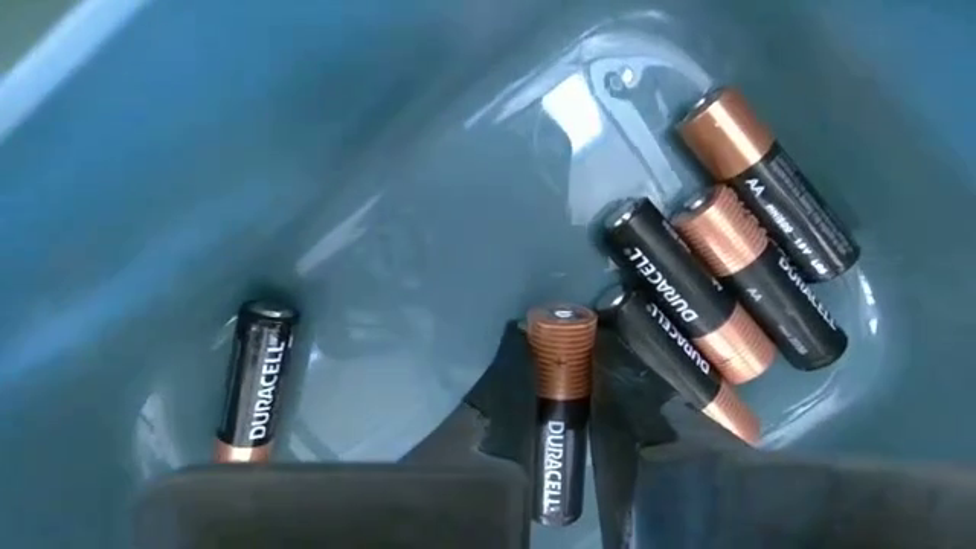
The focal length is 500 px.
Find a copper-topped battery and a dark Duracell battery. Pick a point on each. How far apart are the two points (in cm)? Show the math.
Copper-topped battery: at (560, 322), depth ≈ 9.6 cm
Dark Duracell battery: at (729, 139), depth ≈ 10.1 cm
Gap across the image ≈ 5.1 cm
Depth gap = 10.1 - 9.6 = 0.5 cm
Total distance = √(gap across the image² + depth gap²) = √(5.1² + 0.5²) = 5.1 cm
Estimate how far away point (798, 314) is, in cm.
10.8
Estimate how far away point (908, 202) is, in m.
0.097
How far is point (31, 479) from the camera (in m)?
0.099
